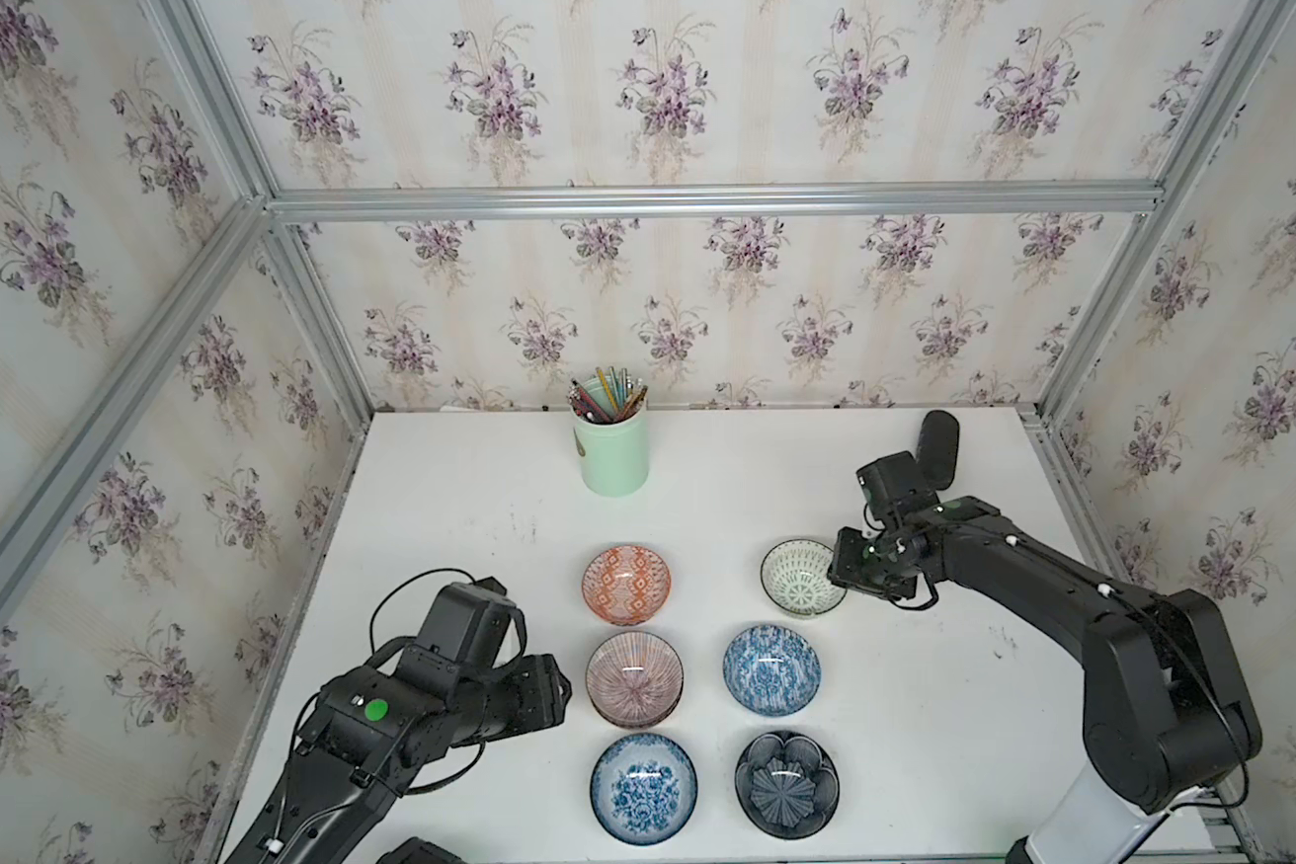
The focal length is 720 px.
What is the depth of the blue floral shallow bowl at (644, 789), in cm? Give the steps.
Edge pixels: (588, 789), (700, 789)
Real size ≈ 12.6 cm
Size in the image = 700 - 588 = 112 px
Depth = focal length × real size / size in the image = 720 × 12.6 / 112 = 81.0 cm
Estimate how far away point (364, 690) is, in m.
0.500
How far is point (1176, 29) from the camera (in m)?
0.832
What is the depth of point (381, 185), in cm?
97.8
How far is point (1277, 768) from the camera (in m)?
0.808
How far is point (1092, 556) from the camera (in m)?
1.067
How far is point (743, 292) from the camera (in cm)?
111.4
